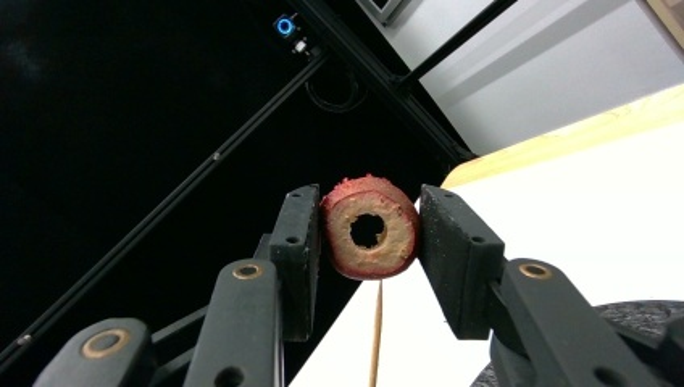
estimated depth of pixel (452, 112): 181 cm
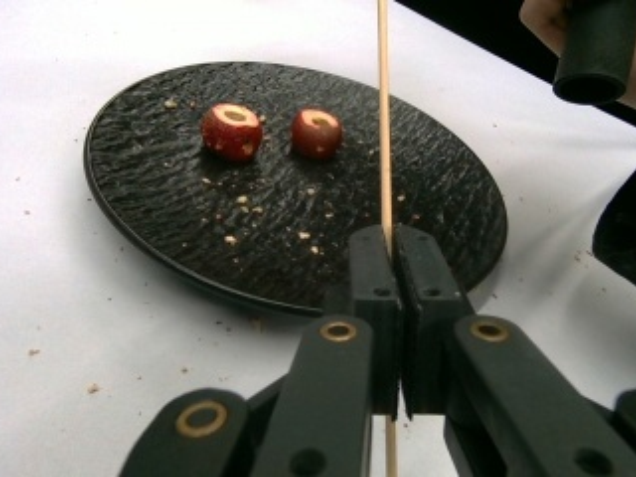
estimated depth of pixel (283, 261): 18 cm
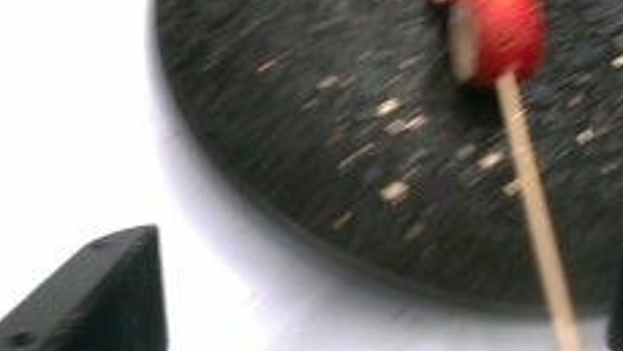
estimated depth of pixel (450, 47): 20 cm
